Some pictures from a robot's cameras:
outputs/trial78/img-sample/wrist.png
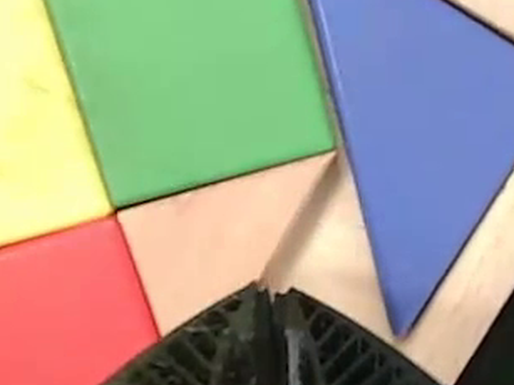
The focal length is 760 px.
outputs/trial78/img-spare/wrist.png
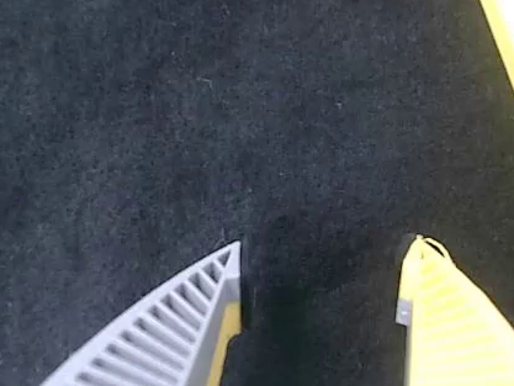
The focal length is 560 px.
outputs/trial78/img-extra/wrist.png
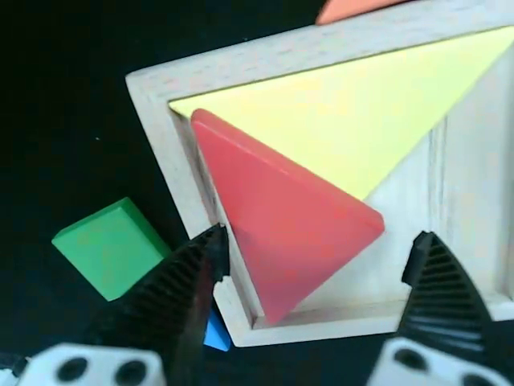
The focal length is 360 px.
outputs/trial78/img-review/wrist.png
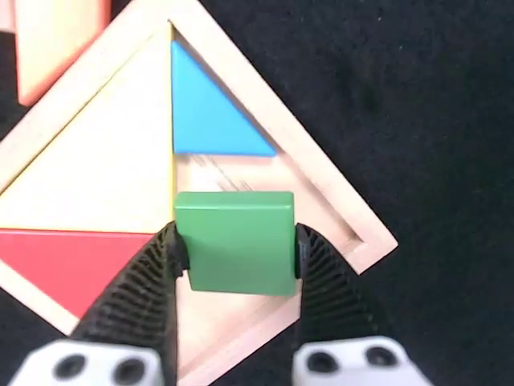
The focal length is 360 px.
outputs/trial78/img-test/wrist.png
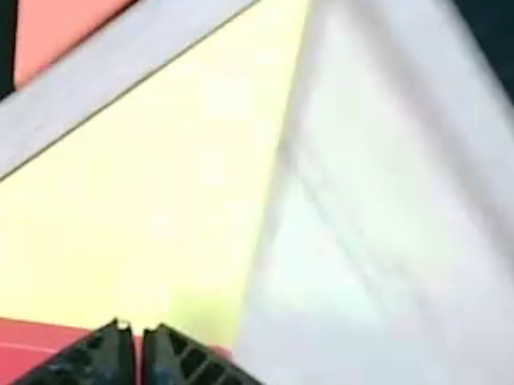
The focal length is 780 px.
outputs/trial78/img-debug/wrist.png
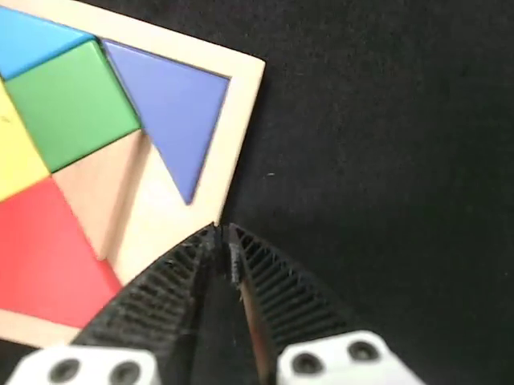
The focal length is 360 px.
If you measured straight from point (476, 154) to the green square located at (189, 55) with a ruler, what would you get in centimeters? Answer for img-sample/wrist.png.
4.7
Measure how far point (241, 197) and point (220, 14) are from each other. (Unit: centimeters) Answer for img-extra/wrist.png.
5.6
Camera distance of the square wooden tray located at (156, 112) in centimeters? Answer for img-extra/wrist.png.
11.5
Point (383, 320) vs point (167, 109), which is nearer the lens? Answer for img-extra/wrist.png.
point (167, 109)
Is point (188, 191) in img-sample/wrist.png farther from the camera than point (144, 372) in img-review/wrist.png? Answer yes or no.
yes
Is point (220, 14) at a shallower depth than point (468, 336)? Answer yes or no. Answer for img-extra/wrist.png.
no
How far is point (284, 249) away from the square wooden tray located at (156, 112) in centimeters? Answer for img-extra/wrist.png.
6.5
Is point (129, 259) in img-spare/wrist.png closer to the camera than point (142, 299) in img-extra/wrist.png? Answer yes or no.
no
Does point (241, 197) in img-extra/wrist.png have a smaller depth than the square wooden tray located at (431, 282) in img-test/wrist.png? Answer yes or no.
yes
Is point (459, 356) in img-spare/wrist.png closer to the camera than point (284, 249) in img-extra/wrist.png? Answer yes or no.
yes
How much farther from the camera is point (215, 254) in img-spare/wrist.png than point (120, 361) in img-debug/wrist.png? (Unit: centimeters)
4.5
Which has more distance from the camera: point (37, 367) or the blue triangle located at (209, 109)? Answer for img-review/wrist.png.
blue triangle located at (209, 109)
